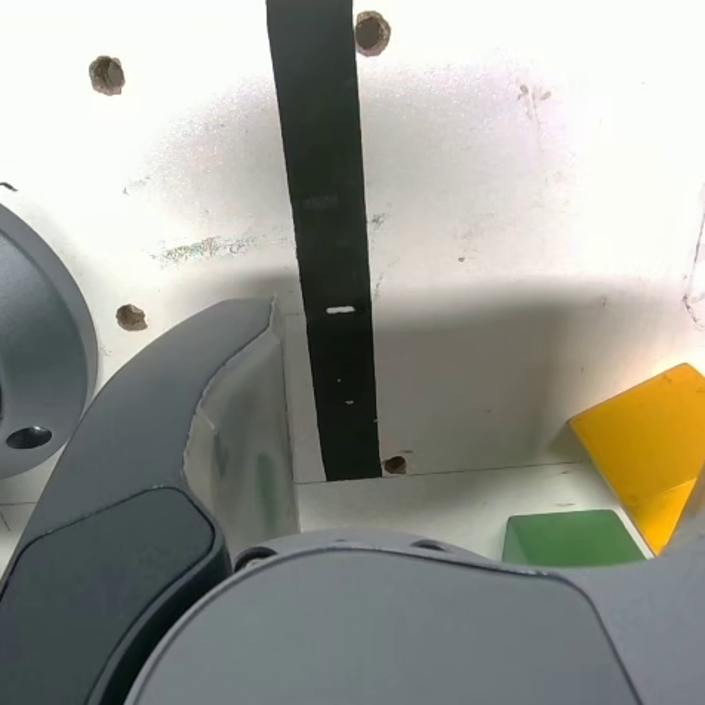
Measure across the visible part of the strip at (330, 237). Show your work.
Real size ≈ 2.0 cm
Opposite edges: (295, 241), (366, 235)
Size in pixels = √((366 - 295)² + (241 - 235)²) = 71 px
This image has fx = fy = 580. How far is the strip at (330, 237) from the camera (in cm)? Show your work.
Distance from the camera = focal length × real size / size in pixels = 580 × 2.0 / 71 = 16.3 cm
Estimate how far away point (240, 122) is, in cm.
14.5
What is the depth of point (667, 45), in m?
0.135
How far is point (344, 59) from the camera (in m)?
0.137
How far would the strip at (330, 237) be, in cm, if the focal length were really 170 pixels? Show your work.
Distance from the camera = focal length × real size / size in pixels = 170 × 2.0 / 71 = 4.8 cm
